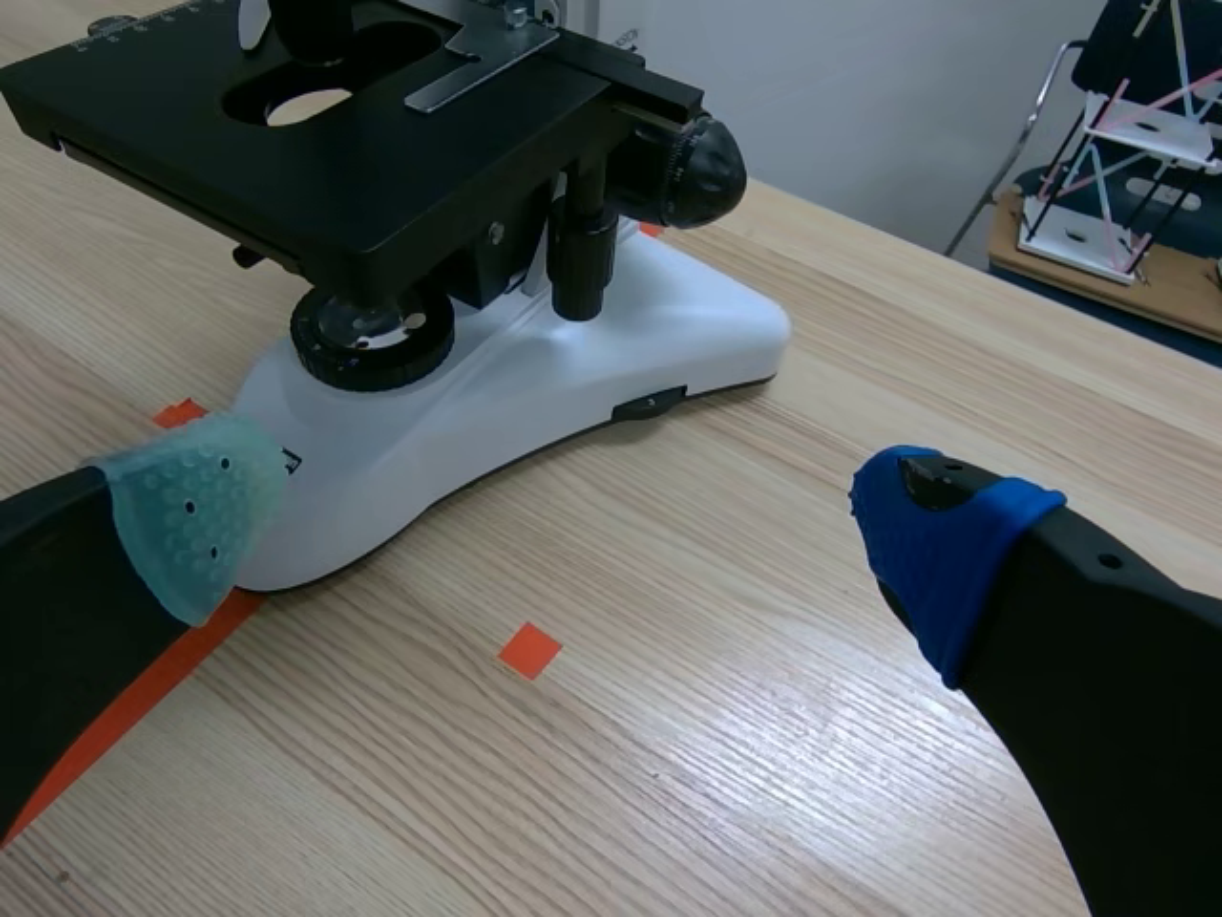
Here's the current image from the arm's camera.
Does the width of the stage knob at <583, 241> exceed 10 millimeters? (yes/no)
Yes
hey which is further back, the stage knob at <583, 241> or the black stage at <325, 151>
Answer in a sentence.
Between the stage knob at <583, 241> and the black stage at <325, 151>, the object deeper in the scene is the stage knob.
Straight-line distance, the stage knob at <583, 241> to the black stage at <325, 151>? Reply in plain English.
Straight-line distance, the stage knob at <583, 241> to the black stage at <325, 151>: 105 millimeters.
